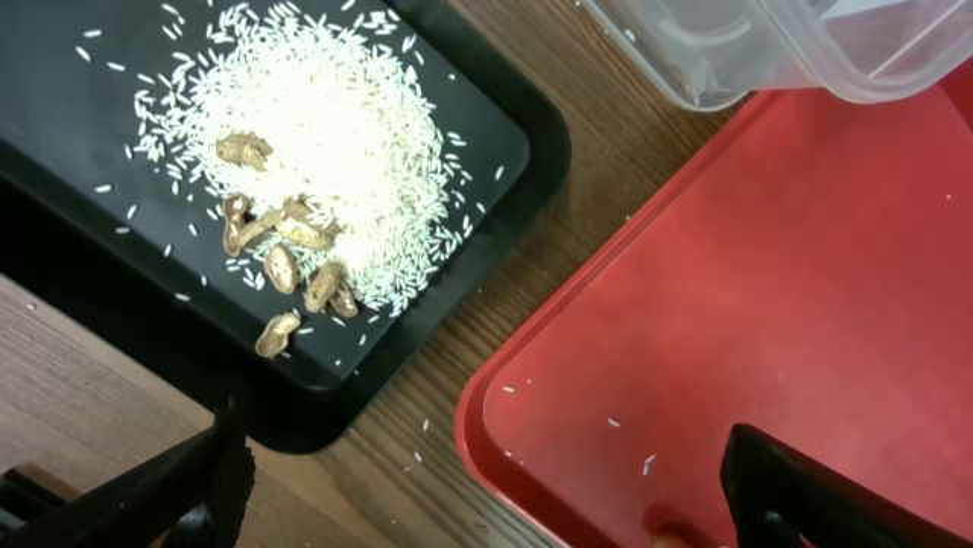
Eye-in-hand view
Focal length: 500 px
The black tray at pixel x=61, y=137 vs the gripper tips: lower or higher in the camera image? higher
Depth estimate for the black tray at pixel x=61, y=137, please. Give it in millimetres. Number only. 212
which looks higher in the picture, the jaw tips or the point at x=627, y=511 the jaw tips
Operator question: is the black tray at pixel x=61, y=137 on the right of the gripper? nope
